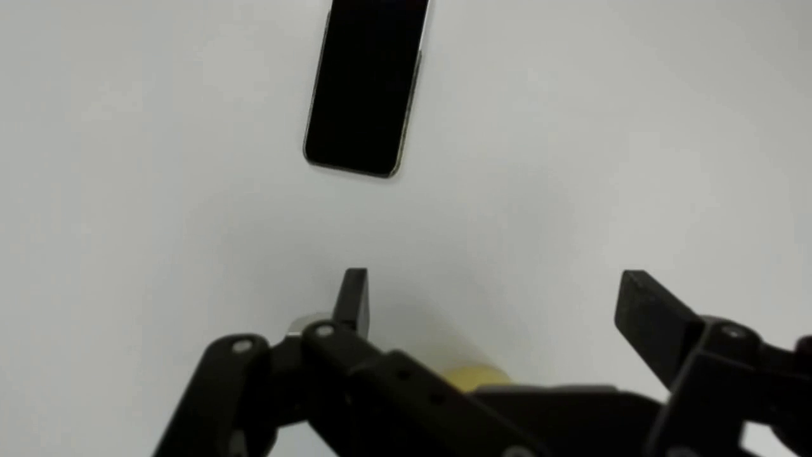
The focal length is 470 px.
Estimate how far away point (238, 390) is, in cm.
9.3
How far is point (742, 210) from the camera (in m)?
0.333
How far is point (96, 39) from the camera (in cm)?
37.0
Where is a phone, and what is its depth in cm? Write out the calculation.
Position in the image: (376, 27)
Edge pixels: (317, 72), (413, 90)
Size in pixels = √((413 − 317)² + (90 − 72)²) = 98 px
Physical size ≈ 7.4 cm
Distance from the camera = focal length × physical size / size in pixels = 470 × 7.4 / 98 = 35.5 cm
